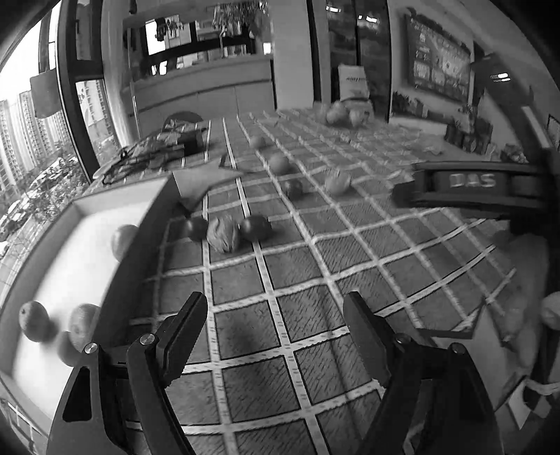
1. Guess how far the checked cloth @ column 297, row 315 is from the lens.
Approx. 12.7 centimetres.
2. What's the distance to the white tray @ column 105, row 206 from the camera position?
Approx. 24.0 centimetres.
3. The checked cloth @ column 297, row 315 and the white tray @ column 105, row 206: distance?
Approx. 30.0 centimetres.
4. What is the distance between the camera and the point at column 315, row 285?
Approx. 14.1 centimetres.
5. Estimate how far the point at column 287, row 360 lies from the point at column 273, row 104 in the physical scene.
Approx. 173.0 centimetres.
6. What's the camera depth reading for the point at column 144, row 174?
Approx. 32.7 centimetres.
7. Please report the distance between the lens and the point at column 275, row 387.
Approx. 9.4 centimetres.
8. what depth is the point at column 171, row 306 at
Approx. 13.6 centimetres.
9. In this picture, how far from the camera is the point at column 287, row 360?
Approx. 10.6 centimetres.
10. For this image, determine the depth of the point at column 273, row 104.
Approx. 143.5 centimetres.
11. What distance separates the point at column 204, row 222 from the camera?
Approx. 18.2 centimetres.
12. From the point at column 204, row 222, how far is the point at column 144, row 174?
Approx. 25.0 centimetres.
